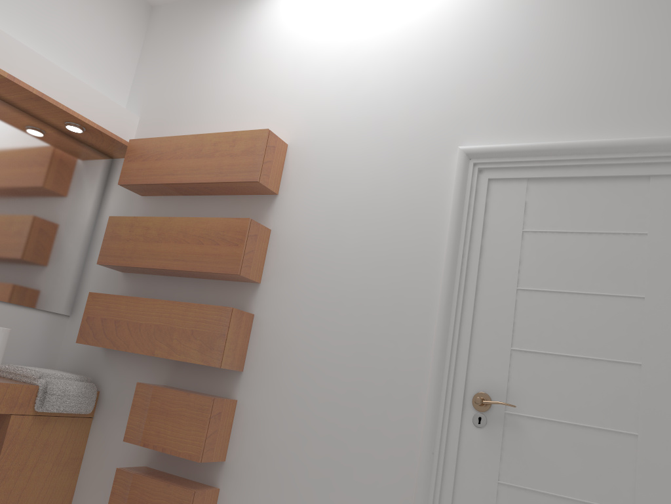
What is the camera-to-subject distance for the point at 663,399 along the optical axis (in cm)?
173

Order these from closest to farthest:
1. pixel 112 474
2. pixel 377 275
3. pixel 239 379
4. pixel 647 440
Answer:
pixel 647 440 < pixel 377 275 < pixel 239 379 < pixel 112 474

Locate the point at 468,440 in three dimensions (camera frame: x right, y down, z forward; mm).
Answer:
(445, 630, 1949)

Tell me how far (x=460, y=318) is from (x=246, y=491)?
109 cm

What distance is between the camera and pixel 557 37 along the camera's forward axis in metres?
2.21

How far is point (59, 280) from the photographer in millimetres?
2969

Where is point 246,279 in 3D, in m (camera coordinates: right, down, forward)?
(-0.38, 0.12, 2.48)

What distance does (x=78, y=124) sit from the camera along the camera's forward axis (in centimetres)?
280

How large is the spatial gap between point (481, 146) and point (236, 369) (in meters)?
1.32

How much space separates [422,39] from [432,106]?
1.11 feet

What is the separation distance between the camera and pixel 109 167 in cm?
321

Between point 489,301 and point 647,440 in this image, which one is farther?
point 489,301

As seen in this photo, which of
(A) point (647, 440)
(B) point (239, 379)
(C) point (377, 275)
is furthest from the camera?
(B) point (239, 379)

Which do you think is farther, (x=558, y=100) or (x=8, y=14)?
(x=8, y=14)

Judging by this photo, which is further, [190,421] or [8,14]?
[8,14]

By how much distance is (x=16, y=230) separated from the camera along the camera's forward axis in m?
2.76

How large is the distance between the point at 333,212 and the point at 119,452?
1455mm

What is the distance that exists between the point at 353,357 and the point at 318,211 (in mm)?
652

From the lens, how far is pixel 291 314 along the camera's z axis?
2413 mm

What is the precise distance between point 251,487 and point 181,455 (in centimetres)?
30

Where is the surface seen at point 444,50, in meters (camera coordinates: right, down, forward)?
(0.45, -0.84, 2.42)

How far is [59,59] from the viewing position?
115 inches

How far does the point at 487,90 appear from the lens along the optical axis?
2.28 m
